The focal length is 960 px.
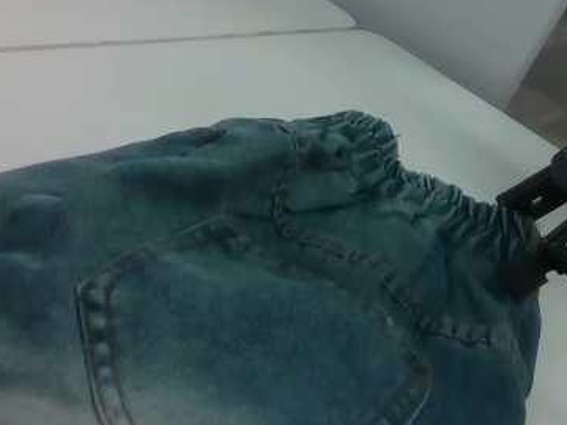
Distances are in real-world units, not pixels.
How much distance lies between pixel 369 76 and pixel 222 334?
0.43 meters

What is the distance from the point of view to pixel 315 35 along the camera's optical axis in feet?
2.53

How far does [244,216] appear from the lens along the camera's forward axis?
16.71 inches

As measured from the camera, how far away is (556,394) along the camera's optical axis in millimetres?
456

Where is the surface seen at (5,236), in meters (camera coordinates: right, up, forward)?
(-0.099, -0.008, 0.346)

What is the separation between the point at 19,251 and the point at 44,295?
0.02 metres

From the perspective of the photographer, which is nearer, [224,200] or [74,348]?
[74,348]

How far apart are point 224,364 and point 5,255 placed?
0.09 meters

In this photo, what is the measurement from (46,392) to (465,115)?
20.69 inches

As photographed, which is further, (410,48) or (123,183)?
(410,48)

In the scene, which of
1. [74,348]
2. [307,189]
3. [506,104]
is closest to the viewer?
[74,348]

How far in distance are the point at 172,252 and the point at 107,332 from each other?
0.06m

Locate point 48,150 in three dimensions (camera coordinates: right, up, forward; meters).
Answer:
(-0.107, 0.029, 0.442)

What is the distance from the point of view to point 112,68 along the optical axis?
54.7cm

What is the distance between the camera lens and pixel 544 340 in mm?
496

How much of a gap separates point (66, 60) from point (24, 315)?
23.9cm

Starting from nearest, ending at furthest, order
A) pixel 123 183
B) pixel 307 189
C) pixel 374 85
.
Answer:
pixel 123 183
pixel 307 189
pixel 374 85

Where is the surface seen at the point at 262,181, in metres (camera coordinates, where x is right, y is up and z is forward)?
(-0.010, 0.014, 0.438)

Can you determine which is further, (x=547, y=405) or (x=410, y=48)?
(x=410, y=48)

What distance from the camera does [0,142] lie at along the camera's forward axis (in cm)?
43.0

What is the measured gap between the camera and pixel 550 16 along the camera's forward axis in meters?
0.84

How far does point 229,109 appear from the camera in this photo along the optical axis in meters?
0.57

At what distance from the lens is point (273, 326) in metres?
0.36
